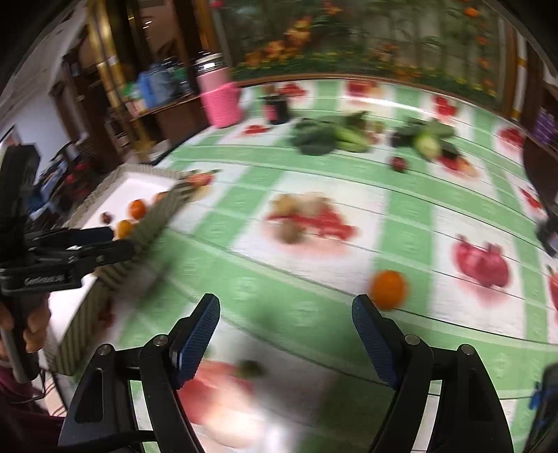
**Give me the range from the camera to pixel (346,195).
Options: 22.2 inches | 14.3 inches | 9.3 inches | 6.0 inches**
9.3 inches

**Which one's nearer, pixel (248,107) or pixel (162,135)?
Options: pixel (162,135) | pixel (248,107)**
pixel (248,107)

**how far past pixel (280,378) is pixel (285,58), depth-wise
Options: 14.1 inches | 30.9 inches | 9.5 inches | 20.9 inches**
30.9 inches

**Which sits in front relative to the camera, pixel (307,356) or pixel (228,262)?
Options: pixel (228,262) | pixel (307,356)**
pixel (307,356)

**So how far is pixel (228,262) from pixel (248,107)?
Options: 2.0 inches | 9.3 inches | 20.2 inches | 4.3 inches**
20.2 inches

